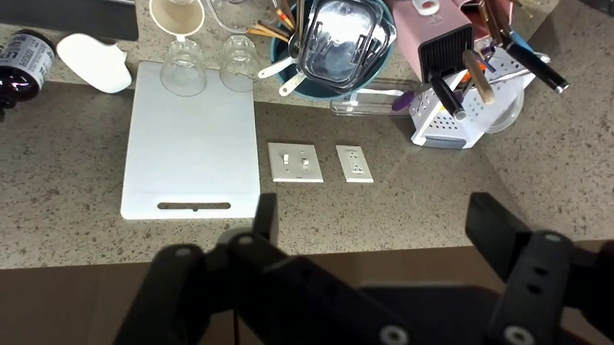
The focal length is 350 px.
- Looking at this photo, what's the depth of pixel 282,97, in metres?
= 0.923
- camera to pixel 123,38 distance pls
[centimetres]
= 69.3
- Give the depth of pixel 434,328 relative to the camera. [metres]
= 0.081
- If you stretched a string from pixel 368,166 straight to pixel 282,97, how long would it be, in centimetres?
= 28.8
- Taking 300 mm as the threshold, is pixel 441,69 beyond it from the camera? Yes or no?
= yes
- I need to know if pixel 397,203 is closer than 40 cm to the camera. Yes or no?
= no
